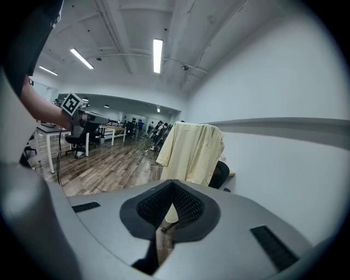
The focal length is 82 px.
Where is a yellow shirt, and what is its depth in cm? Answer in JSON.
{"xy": [191, 152], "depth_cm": 41.3}
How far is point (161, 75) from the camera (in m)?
2.904
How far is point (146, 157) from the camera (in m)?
2.993
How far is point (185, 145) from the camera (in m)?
0.450
